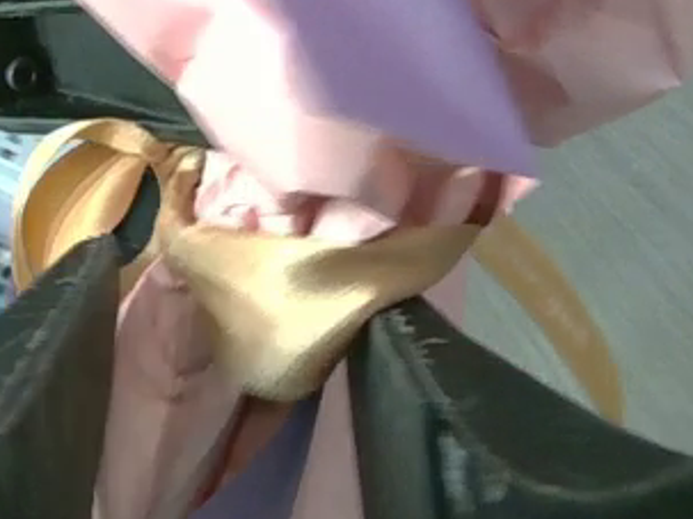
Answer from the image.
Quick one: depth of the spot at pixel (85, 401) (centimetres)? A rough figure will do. 11 centimetres
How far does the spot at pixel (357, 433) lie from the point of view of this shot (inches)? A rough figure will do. 5 inches
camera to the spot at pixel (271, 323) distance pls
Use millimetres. 128 millimetres
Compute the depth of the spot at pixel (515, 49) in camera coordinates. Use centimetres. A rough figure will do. 11 centimetres
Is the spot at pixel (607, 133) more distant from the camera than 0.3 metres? yes
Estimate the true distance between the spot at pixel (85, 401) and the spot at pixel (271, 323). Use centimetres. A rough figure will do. 3 centimetres
